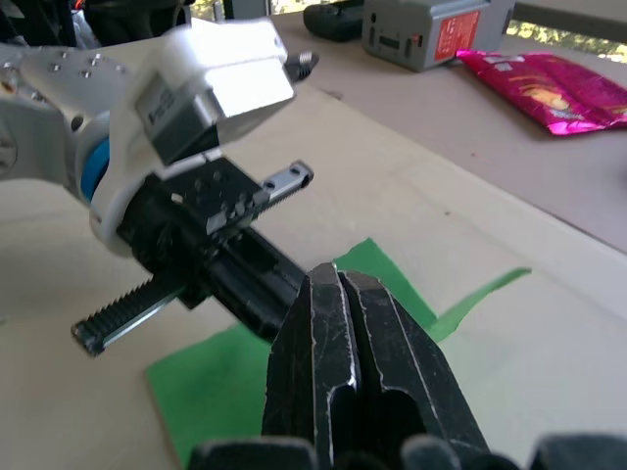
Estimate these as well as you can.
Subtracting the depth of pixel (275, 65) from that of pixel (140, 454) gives 2.8 cm.
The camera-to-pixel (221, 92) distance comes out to 10.8 cm.
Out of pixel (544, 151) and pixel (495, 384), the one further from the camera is pixel (544, 151).
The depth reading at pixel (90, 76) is 17.4 cm.
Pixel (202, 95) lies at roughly 10.6 cm from the camera.
